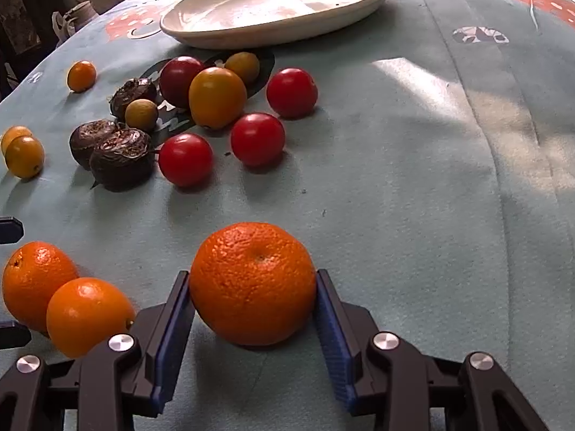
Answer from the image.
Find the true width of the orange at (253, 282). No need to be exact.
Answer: 4 cm.
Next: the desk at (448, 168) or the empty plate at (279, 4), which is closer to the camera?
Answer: The desk.
